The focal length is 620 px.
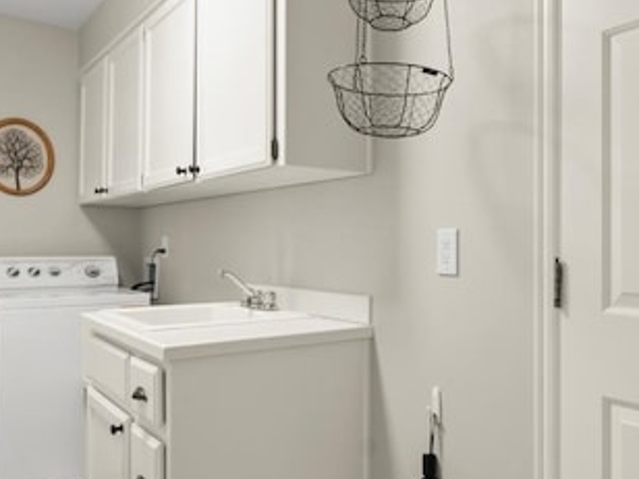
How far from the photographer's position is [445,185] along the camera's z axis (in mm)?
1697

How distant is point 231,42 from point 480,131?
975 millimetres

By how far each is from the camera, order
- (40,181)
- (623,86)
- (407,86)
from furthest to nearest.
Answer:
1. (40,181)
2. (407,86)
3. (623,86)

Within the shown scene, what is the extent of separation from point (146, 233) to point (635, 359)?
3.46m

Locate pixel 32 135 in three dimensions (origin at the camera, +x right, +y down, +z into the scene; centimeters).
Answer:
(-162, -61, 404)

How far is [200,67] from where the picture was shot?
7.81 feet

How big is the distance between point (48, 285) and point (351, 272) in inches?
93.7

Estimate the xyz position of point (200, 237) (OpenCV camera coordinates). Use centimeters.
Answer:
(-57, -1, 334)

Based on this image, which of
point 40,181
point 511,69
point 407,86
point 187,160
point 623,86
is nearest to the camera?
point 623,86

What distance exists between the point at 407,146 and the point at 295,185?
2.20 feet

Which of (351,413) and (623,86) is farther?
(351,413)

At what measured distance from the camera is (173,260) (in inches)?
146

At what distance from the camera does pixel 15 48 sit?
3.98 metres

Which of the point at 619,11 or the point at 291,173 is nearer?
the point at 619,11

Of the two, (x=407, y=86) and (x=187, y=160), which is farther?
(x=187, y=160)

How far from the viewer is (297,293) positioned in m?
2.36

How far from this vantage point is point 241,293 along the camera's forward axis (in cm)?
289

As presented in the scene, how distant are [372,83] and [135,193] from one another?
5.41 feet

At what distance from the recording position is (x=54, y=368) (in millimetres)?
3415

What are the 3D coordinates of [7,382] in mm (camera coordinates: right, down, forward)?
(-1442, 682, 3331)

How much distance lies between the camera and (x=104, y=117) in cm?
353

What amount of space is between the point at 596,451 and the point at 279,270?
151 cm

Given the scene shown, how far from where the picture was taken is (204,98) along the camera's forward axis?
7.71 ft
